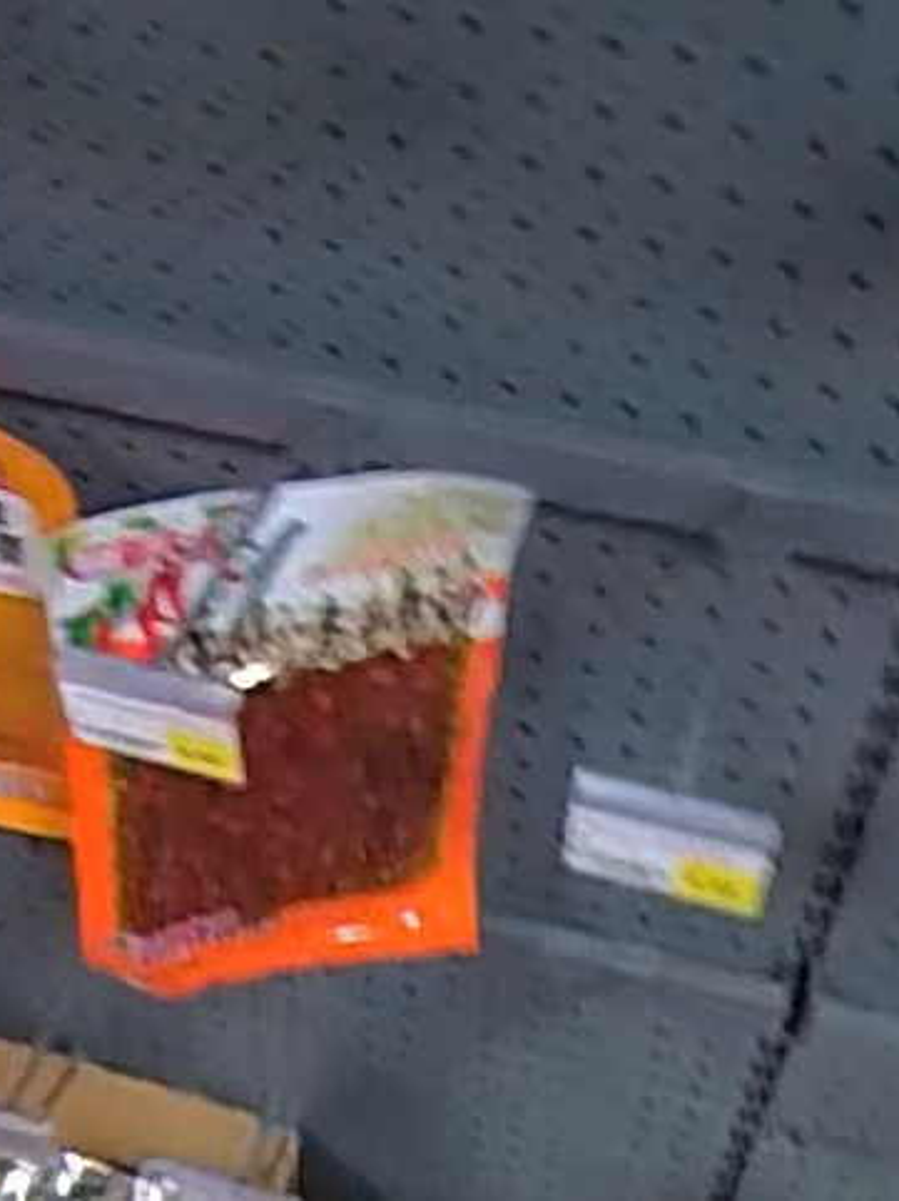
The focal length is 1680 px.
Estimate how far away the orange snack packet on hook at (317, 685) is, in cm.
73.8
